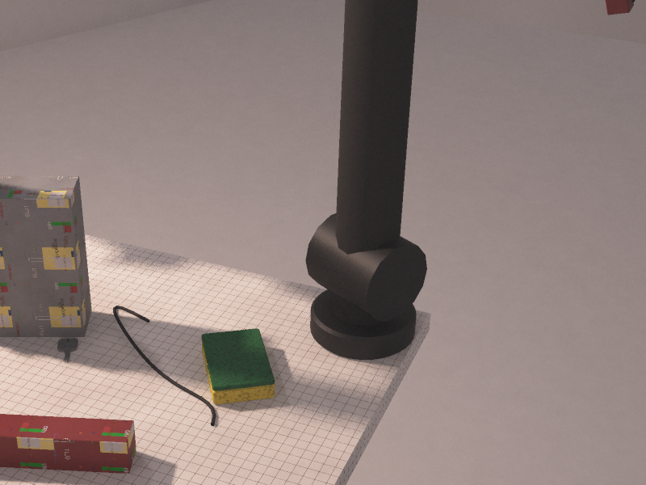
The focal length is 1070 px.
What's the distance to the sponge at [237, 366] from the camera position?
about 4.2 ft
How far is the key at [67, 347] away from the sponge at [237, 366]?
about 0.8 ft
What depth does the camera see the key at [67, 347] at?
about 4.4 ft
